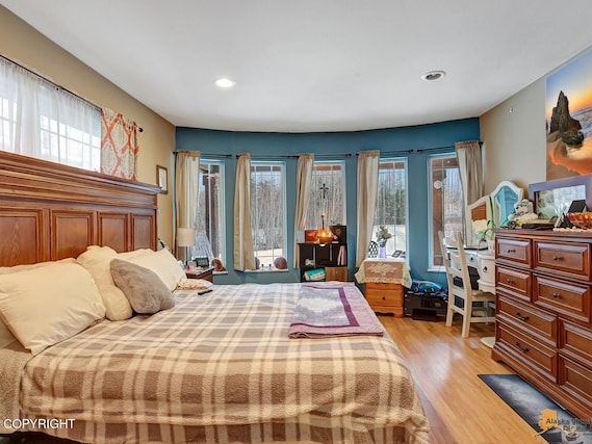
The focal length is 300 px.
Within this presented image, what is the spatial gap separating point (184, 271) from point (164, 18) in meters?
2.16

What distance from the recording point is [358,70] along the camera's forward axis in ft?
8.46

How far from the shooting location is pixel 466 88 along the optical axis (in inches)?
118

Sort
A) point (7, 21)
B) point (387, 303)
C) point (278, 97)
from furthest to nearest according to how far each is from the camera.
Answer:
point (387, 303) > point (278, 97) > point (7, 21)

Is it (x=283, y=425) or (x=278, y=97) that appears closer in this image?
(x=283, y=425)

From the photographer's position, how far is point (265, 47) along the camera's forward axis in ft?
7.28

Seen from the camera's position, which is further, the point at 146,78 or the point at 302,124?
the point at 302,124

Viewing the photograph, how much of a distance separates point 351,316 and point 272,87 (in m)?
2.25

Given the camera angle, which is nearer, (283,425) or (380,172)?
(283,425)

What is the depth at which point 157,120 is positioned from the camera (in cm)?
366

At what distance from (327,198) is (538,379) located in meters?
3.05

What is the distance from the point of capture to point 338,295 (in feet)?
7.59

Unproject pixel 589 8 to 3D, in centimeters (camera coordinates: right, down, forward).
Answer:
(185, -134, 188)

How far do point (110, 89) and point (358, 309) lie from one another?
295 cm

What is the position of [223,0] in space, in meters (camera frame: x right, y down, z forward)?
(-0.43, -1.30, 1.74)

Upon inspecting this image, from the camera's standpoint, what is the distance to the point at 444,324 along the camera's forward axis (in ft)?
11.7

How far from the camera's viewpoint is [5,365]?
1335 millimetres

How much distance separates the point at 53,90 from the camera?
2.21 meters

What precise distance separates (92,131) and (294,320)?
2.41m

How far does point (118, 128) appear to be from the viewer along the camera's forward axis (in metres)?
2.87

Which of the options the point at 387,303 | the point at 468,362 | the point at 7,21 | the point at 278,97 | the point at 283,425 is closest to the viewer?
the point at 283,425

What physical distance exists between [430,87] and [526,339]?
7.75 ft

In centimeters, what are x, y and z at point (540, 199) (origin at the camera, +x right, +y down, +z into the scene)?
(224, -21, 274)
